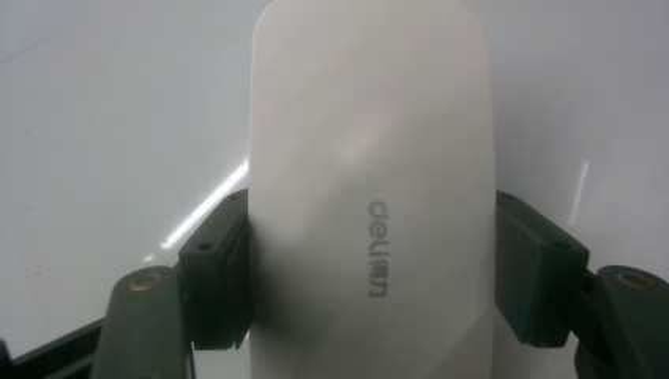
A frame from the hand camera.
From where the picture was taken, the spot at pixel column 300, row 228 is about 8.6 centimetres away.
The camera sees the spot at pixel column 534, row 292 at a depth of 7.2 centimetres.
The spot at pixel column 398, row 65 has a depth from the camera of 8.7 centimetres.
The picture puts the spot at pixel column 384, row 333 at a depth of 8.6 centimetres.
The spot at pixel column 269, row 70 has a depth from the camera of 8.7 centimetres.
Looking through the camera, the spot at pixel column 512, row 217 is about 8.2 centimetres away.
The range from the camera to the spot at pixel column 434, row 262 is 8.6 centimetres.
